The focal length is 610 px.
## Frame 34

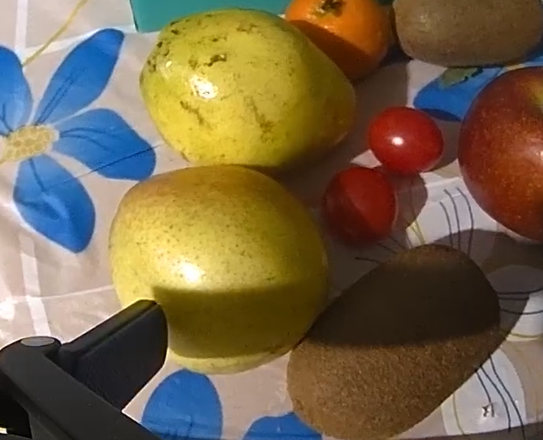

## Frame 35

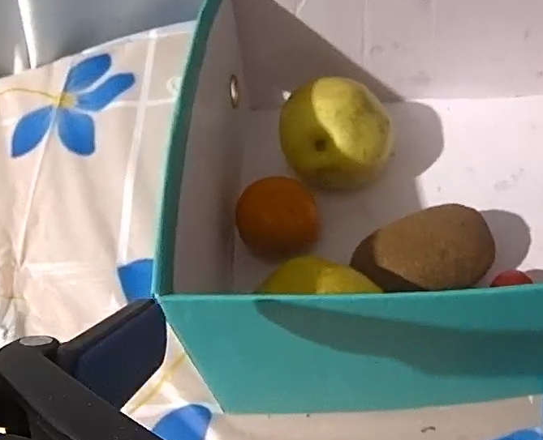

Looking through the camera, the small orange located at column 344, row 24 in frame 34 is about 8.4 in away.
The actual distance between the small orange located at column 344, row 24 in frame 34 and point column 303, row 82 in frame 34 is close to 1.8 in.
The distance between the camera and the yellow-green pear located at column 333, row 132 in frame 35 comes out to 11.7 in.
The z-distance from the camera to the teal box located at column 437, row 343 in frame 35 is 7.8 in.
